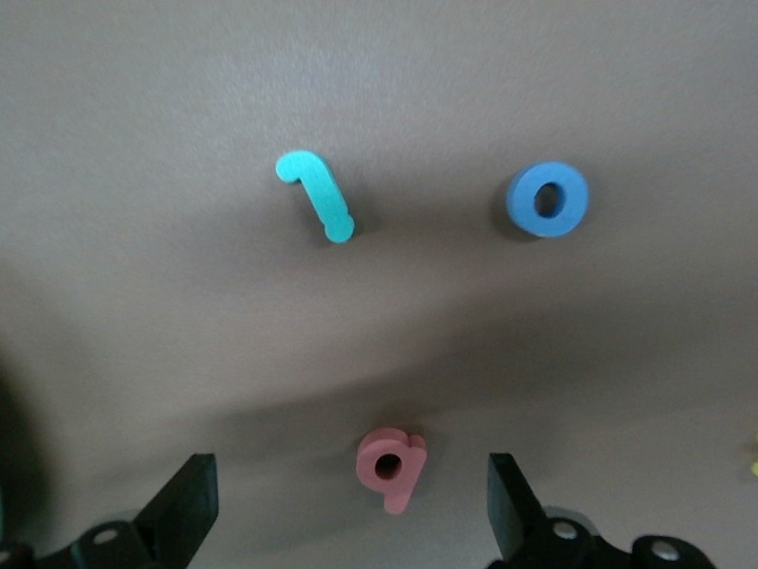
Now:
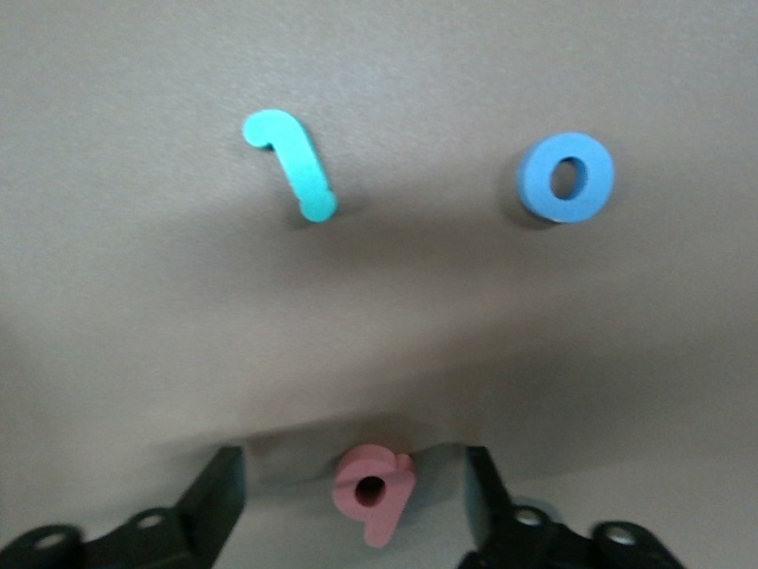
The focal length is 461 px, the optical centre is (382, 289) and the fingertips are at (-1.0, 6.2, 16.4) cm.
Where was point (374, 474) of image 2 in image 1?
[390, 452]
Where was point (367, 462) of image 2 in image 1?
[384, 442]
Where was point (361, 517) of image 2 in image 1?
[380, 488]
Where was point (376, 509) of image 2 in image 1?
[393, 481]
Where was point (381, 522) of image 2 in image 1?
[398, 492]
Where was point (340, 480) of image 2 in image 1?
[361, 457]
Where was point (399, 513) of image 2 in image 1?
[413, 485]
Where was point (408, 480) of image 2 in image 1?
[420, 456]
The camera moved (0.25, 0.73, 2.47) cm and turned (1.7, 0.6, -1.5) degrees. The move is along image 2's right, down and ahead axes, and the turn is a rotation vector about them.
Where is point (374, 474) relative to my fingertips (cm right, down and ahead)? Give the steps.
Same point in image 1: (390, 452)
Lens distortion: small
Corrected for the turn = (390, 452) rotated by (-1.7, -0.6, 1.5) degrees = (381, 468)
Shift in x = 381 − 374 = 7 px, too small to triangulate
Estimated depth ≈ 14.8 cm
Right of the camera = (x − centre x) × depth ÷ focal length = (374 − 382) × 14.8 ÷ 461 = -0.3 cm
Down from the camera = (y − centre y) × depth ÷ focal length = (474 − 289) × 14.8 ÷ 461 = 5.9 cm
Offset = (right, down, depth) − fingertips = (-0.3, 5.9, 14.8) − (-1.0, 6.2, 16.4) = (0.7, -0.3, -1.6) cm
Would closing now pinch that exact spot? yes
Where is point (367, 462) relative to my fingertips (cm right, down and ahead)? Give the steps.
Same point in image 1: (384, 442)
Lens distortion: small
Corrected for the turn = (384, 442) rotated by (-1.7, -0.6, 1.5) degrees = (375, 457)
Shift in x = 375 − 367 = 8 px, too small to triangulate
Estimated depth ≈ 14.7 cm
Right of the camera = (x − centre x) × depth ÷ focal length = (367 − 382) × 14.7 ÷ 461 = -0.5 cm
Down from the camera = (y − centre y) × depth ÷ focal length = (462 − 289) × 14.7 ÷ 461 = 5.5 cm
Offset = (right, down, depth) − fingertips = (-0.5, 5.5, 14.7) − (-1.0, 6.2, 16.4) = (0.5, -0.7, -1.7) cm
Would closing now pinch that exact spot? yes
